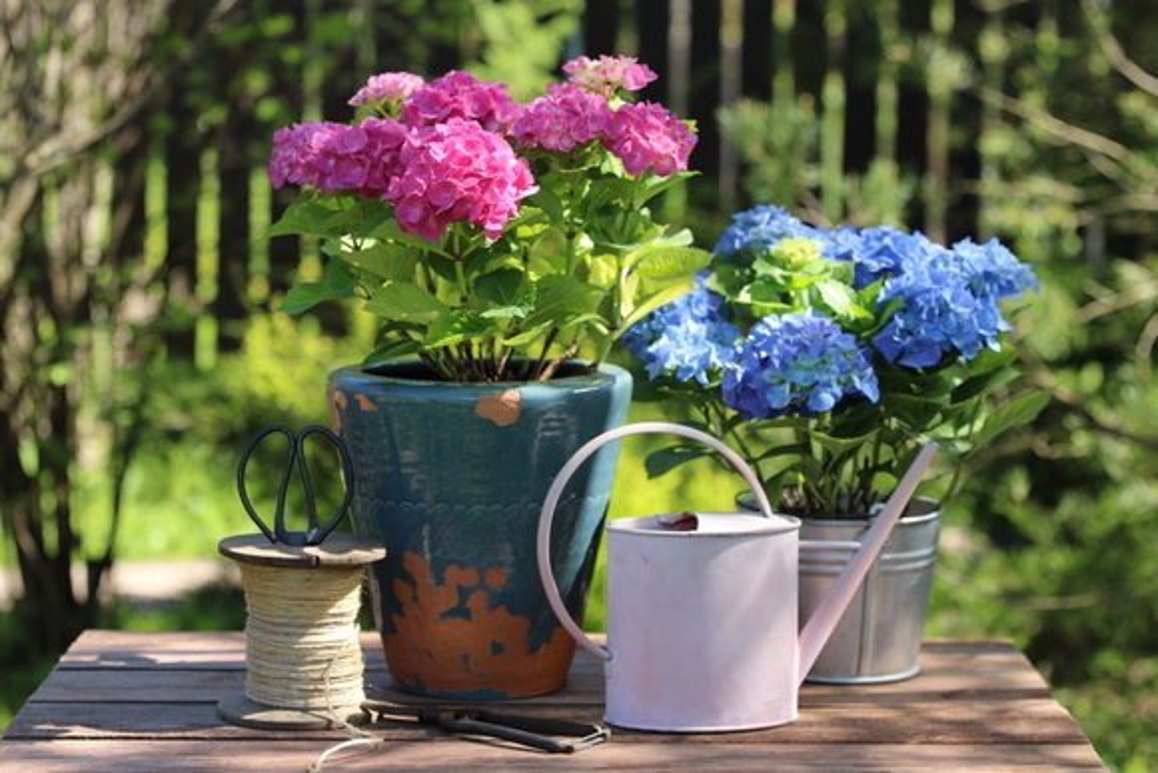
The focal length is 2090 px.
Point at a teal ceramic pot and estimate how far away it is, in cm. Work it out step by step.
Location: (478, 518)
Endpoints: (474, 386), (478, 698)
Apparent size = √((478 - 474)² + (698 - 386)²) = 312 px
Physical size ≈ 22.1 cm
Distance = focal length · physical size / apparent size = 2090 · 22.1 / 312 = 148.0 cm
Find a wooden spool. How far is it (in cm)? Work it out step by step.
Location: (302, 562)
Endpoints: (280, 730), (306, 546)
Apparent size = √((306 - 280)² + (730 - 546)²) = 186 px
Physical size ≈ 12.7 cm
Distance = focal length · physical size / apparent size = 2090 · 12.7 / 186 = 142.7 cm
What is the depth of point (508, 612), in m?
1.49
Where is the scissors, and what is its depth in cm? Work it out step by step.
Location: (286, 474)
Endpoints: (292, 430), (296, 544)
Apparent size = √((296 - 292)² + (544 - 430)²) = 114 px
Physical size ≈ 7.9 cm
Distance = focal length · physical size / apparent size = 2090 · 7.9 / 114 = 144.8 cm
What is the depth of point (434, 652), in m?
1.50
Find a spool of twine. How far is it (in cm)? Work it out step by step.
Location: (302, 636)
Endpoints: (296, 568), (310, 708)
Apparent size = √((310 - 296)² + (708 - 568)²) = 141 px
Physical size ≈ 9.6 cm
Distance = focal length · physical size / apparent size = 2090 · 9.6 / 141 = 142.3 cm
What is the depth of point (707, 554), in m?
1.40
